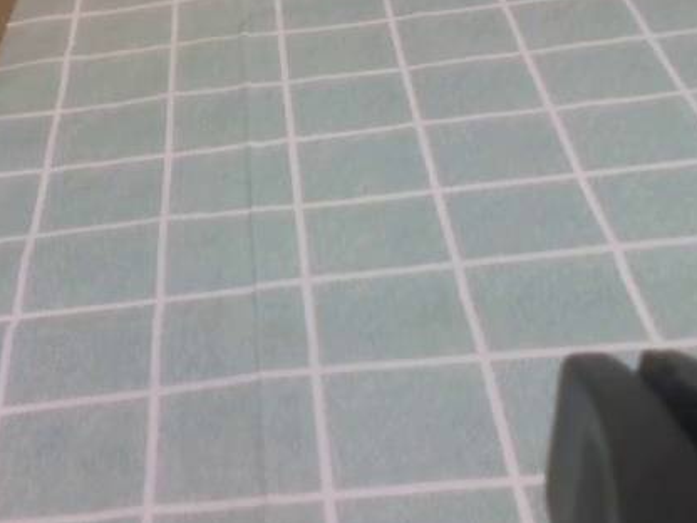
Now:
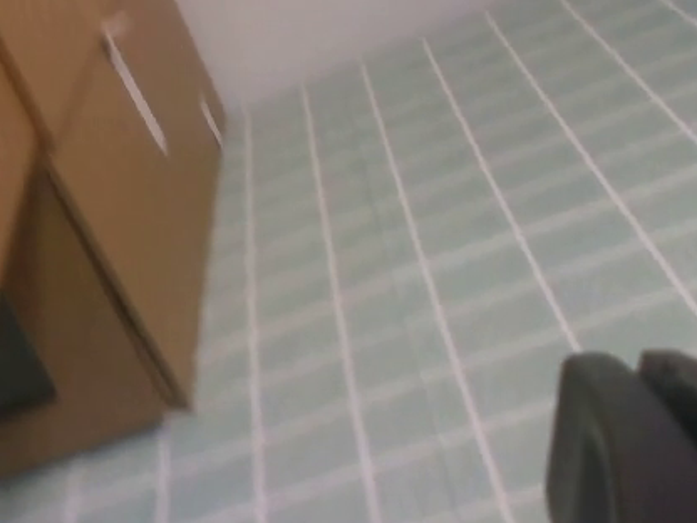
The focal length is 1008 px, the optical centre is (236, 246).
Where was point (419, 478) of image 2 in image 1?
[221, 177]
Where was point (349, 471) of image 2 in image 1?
[150, 160]
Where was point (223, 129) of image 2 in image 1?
out of view
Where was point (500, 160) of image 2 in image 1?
out of view
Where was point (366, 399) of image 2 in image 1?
[183, 97]
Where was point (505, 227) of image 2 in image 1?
out of view
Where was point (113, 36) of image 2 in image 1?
out of view
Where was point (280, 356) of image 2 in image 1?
[101, 40]
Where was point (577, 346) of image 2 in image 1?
[411, 87]
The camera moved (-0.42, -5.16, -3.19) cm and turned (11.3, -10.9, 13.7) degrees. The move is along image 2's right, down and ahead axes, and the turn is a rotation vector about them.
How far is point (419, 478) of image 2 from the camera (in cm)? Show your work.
Match in image 1: (221, 177)
Lens distortion: small
With the camera's turn undone = (221, 177) rotated by (-11.3, 10.9, -13.7) degrees = (422, 358)
Disparity in y = 358 - 478 = -120 px
Pixels from centre = 358 - 246 = 112 px
Depth = (focal length * move down - pixels from centre * move ahead) / disparity = (1008 * (-5.16) - 112 * (-3.19)) / (-120) = (-5201.28 - (-357.28)) / (-120) = -4844 / (-120) = 40.4 cm
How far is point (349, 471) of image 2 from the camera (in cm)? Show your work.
Match in image 1: (150, 160)
Lens distortion: small
With the camera's turn undone = (150, 160) rotated by (-11.3, 10.9, -13.7) degrees = (347, 358)
Disparity in y = 358 - 471 = -113 px
Pixels from centre = 358 - 246 = 112 px
Depth = (focal length * move down - pixels from centre * move ahead) / disparity = (1008 * (-5.16) - 112 * (-3.19)) / (-113) = (-5201.28 - (-357.28)) / (-113) = -4844 / (-113) = 42.9 cm
